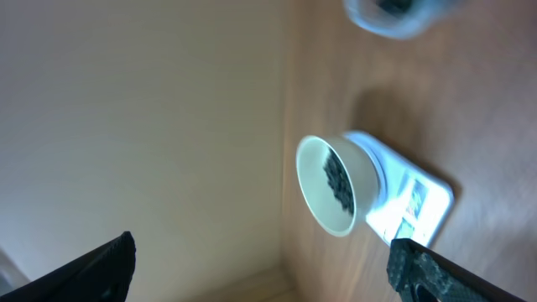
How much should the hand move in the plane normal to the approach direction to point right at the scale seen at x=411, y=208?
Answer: Go 0.211 m to the right and 0.169 m down.
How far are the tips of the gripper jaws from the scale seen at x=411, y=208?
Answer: 0.370 m in a straight line.
